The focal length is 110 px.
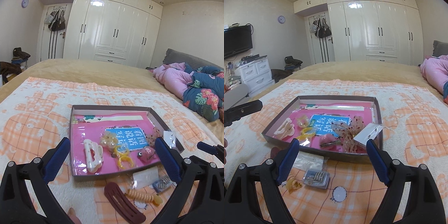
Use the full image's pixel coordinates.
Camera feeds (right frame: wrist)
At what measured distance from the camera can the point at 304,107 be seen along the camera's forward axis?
40.4 centimetres

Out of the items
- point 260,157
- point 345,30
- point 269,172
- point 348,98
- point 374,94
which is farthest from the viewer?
point 345,30

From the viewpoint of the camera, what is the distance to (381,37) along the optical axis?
1.875 m

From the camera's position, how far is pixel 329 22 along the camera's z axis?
227.0 centimetres

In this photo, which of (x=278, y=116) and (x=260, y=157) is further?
(x=278, y=116)

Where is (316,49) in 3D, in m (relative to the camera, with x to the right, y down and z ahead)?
(-0.614, -2.008, 2.947)

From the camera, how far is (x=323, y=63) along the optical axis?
148.4 cm

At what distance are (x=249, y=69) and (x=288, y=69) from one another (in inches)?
44.15

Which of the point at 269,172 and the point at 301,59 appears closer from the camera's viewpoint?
the point at 269,172

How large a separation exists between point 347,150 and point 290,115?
0.261m

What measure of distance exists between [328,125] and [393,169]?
0.797 ft

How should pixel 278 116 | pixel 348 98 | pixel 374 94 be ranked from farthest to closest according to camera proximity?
pixel 374 94 → pixel 348 98 → pixel 278 116

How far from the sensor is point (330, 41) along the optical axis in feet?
8.691

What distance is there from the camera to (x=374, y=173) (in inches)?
6.66

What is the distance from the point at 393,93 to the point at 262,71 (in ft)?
5.649

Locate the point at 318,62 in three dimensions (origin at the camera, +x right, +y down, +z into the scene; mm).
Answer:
(-549, -1644, 3186)

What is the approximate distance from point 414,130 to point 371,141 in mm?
228

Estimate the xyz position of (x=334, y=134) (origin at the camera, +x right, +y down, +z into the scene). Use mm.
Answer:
(-3, 58, 270)

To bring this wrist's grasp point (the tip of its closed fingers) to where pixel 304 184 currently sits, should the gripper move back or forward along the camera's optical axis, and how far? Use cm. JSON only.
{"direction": "forward", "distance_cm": 2.4}

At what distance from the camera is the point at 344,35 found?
2.104m

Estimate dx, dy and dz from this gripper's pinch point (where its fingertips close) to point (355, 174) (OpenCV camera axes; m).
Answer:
(0.041, 0.081, 0.045)

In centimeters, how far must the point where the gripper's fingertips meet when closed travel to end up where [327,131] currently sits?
15.4

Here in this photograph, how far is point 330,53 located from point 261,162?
10.866 ft

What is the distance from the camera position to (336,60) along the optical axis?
2528mm

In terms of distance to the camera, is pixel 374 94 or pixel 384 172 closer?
pixel 384 172

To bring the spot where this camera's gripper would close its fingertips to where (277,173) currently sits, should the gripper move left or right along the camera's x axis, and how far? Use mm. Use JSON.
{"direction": "left", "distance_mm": 40}

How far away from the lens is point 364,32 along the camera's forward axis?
6.337ft
